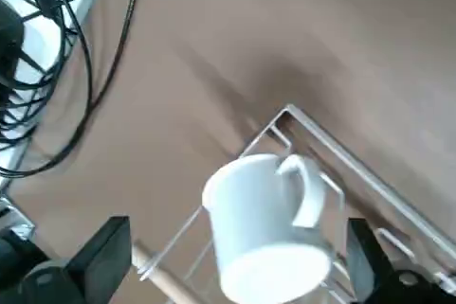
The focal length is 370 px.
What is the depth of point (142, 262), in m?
0.22
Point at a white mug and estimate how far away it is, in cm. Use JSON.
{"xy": [272, 251], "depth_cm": 19.0}
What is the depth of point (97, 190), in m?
0.48
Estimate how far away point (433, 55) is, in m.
0.28
